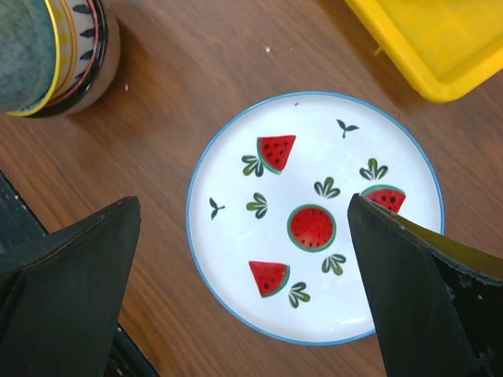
1. With 40 cm more along my pointing direction, would I still be short of the yellow tray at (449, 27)? (Y/N)
N.
2. Operator question: is the yellow tray to the gripper's left in this view? (Y/N)
N.
